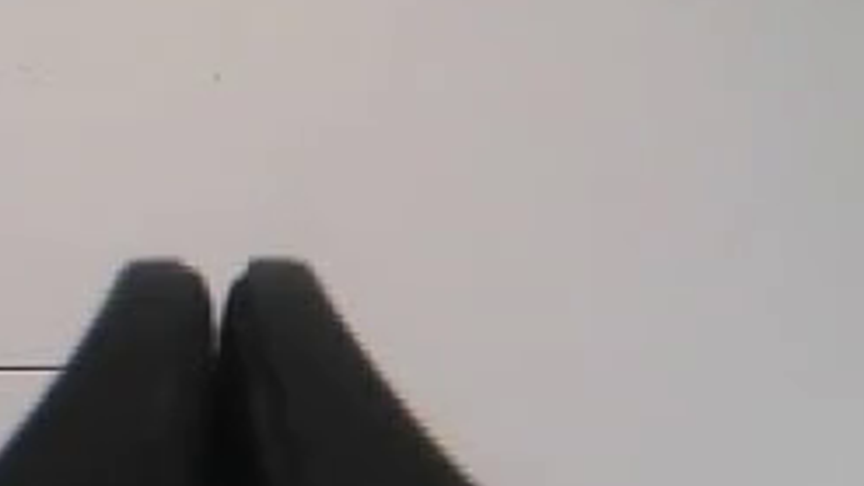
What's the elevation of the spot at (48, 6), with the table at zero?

About 0.0 inches.

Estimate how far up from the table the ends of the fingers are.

About 6.5 inches.

